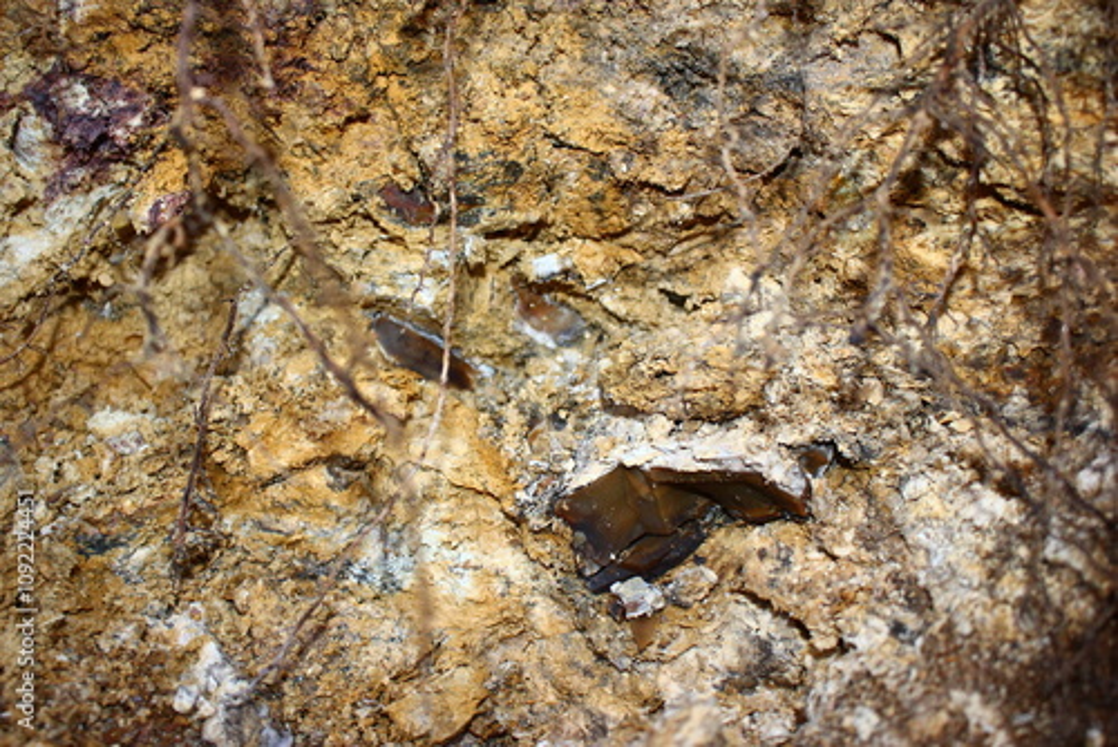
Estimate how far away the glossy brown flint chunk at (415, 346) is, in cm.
37.7
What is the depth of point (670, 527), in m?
0.35
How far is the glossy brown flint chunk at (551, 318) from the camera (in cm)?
38.4
